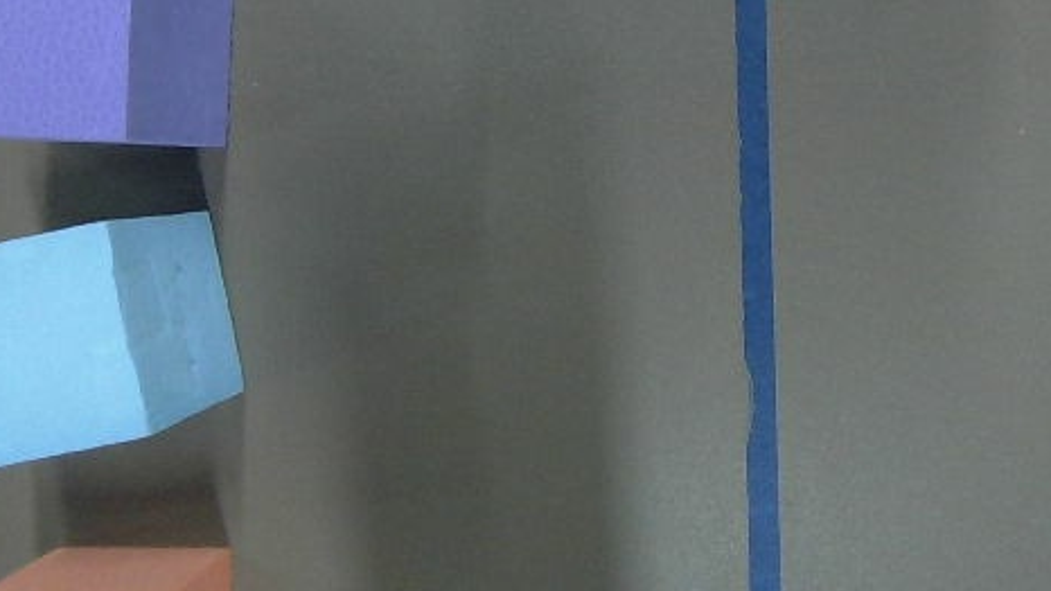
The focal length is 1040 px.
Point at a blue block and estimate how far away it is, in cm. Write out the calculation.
Pixel: (86, 337)
Opposite edges: (59, 232), (103, 444)
Size in pixels = √((103 - 59)² + (444 - 232)²) = 217 px
Actual size ≈ 6.1 cm
Distance = focal length · actual size / size in pixels = 1040 · 6.1 / 217 = 29.2 cm
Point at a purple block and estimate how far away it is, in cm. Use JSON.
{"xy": [77, 32], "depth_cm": 29.0}
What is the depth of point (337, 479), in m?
0.346
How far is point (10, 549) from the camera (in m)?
0.353
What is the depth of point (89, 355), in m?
0.291
